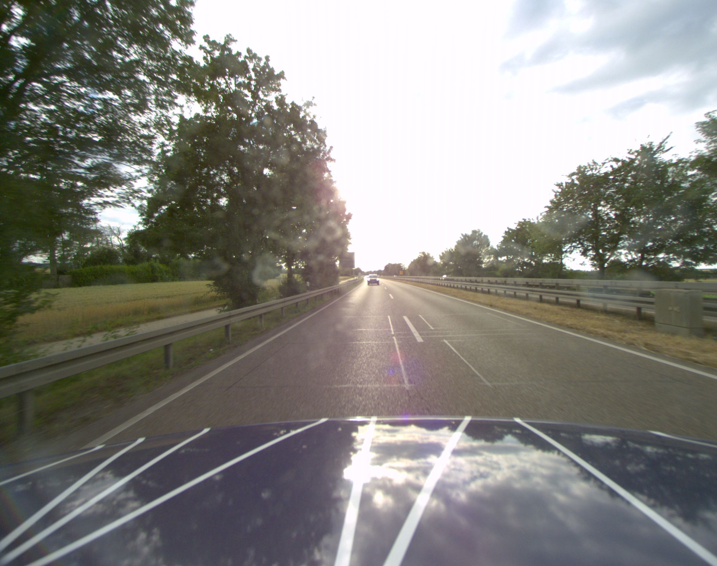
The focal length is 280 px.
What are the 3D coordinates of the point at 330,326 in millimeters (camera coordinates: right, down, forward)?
(-906, 1427, 9319)

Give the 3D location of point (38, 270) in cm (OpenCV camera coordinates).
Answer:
(-669, -26, 626)

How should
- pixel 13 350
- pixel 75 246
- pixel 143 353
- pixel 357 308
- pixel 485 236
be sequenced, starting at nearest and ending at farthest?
pixel 143 353
pixel 13 350
pixel 75 246
pixel 357 308
pixel 485 236

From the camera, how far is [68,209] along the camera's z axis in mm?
6575

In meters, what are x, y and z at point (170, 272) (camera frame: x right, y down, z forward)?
(-32.12, -1.83, 49.78)

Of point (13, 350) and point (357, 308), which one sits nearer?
point (13, 350)

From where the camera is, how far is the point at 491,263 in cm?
5514

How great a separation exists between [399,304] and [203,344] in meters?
9.53

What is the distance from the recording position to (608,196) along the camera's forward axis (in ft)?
68.4

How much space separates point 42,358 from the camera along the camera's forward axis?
5596mm

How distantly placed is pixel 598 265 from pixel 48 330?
37.2 meters

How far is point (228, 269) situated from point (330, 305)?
594 centimetres

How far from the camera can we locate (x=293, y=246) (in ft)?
71.7

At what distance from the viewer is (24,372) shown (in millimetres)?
5299

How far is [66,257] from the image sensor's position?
21.6 ft

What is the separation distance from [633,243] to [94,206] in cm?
3533

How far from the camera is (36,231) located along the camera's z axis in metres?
5.80

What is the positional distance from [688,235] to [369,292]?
24116mm

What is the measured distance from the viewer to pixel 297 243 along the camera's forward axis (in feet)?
82.9

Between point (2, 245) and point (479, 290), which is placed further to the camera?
point (479, 290)

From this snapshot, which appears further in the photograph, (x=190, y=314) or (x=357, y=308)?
(x=190, y=314)

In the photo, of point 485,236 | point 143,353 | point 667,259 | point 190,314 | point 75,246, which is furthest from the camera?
point 485,236

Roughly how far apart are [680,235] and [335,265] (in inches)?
1345
